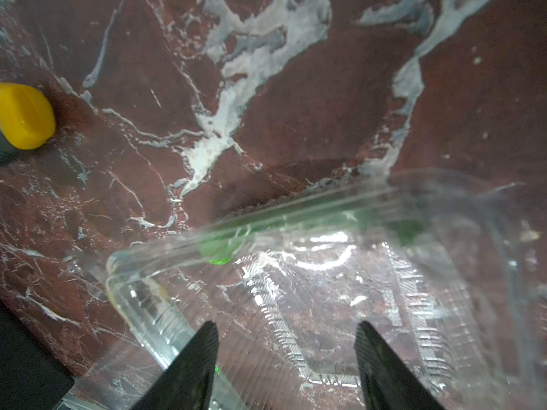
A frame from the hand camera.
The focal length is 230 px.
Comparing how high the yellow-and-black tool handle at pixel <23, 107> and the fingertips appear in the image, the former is higher.
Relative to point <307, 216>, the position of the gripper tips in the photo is lower.
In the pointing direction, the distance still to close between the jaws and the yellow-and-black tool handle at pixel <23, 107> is 6.6 centimetres.
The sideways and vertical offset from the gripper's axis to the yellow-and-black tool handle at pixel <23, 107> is 14.1 centimetres left and 7.5 centimetres up.
